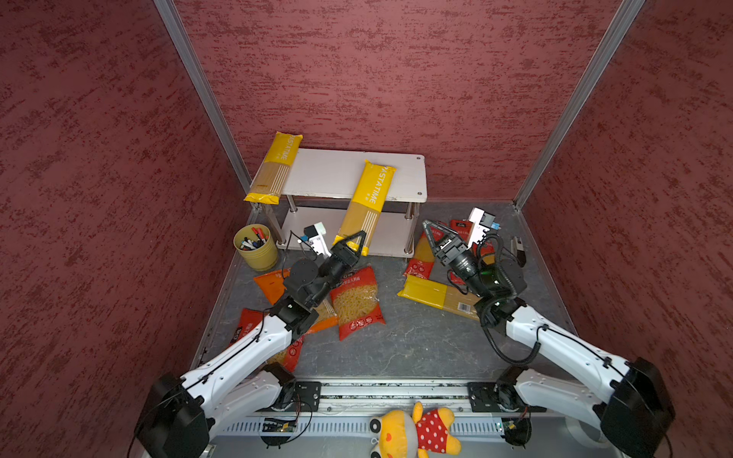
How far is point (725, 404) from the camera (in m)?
0.533
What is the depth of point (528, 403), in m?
0.625
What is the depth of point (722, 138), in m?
0.538
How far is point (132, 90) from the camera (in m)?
0.638
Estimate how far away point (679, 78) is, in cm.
61.6
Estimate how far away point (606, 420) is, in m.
0.436
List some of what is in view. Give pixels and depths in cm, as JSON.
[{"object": "yellow pen cup", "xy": [255, 242], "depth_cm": 98.0}]
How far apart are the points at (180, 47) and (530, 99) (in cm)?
107.0
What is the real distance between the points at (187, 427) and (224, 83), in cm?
91.2
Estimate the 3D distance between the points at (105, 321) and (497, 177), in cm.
129.1
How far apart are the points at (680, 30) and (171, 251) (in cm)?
134.5
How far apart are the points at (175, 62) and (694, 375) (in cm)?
146.8
